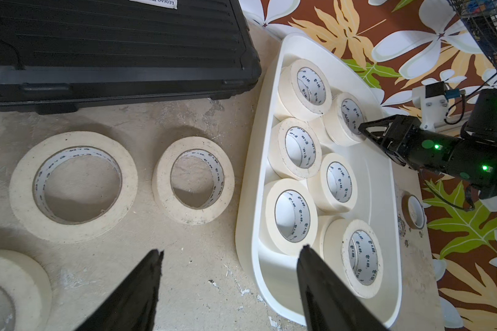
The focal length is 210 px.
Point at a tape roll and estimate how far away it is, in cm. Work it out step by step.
Position in the image: (198, 147)
Edges: (152, 180), (234, 180)
Size in pixels = 234 - 152 = 82 px
True size ≈ 11.7 cm
Depth = focal length · true size / size in pixels = 210 · 11.7 / 82 = 30.0 cm
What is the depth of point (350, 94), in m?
0.48
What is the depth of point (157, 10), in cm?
28.9
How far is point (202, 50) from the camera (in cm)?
30.8
